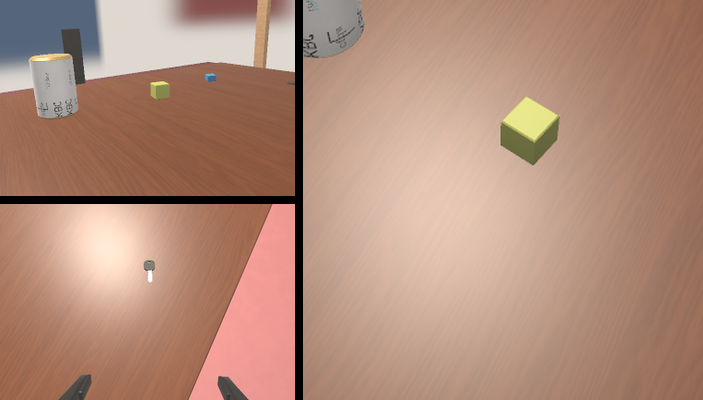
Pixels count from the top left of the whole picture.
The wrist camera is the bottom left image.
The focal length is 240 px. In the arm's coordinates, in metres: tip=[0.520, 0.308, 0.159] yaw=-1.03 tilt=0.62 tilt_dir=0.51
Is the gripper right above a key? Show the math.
Key: at (149, 269)
Where the gripper would land if it went straight down: (150, 389)
Error right in the image ≈ -0.006 m
Error up in the image ≈ 0.198 m
Image right, in the arm's axes = (cos(yaw), sin(yaw)) = (cos(-1.03), sin(-1.03)) = (0.515, -0.857)
Image up, in the arm's axes = (-sin(yaw), cos(yaw)) = (0.857, 0.515)
Move = error right * image right + error up * image up = -0.006 * (0.515, -0.857) + 0.198 * (0.857, 0.515) = (0.167, 0.107) m
New position = tip + move = (0.520, 0.308) + (0.167, 0.107) = (0.687, 0.415) m
Distance to move = sqrt(0.167^2 + 0.107^2) = 0.198 m
Lined up (within 0.02 m)? 0.198 >= 0.02, so no
